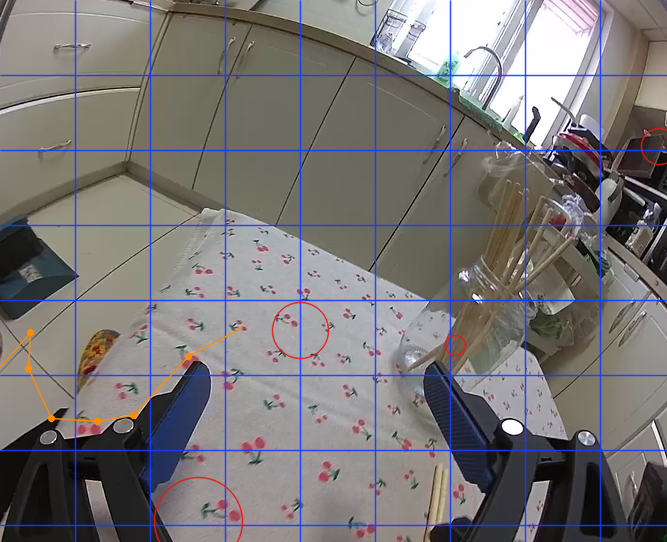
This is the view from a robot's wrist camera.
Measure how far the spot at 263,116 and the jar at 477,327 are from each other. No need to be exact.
about 37 inches
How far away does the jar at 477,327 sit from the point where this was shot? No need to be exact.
about 8 inches
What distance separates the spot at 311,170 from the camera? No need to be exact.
about 37 inches
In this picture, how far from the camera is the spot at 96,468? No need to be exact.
about 2 inches
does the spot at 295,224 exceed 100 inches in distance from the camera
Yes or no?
no
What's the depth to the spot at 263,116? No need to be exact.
about 34 inches
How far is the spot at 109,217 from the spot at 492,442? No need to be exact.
about 44 inches
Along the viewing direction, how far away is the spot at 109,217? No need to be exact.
about 32 inches
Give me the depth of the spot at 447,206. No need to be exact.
about 36 inches
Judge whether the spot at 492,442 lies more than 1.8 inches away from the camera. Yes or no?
yes
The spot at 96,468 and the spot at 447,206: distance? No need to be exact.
about 39 inches
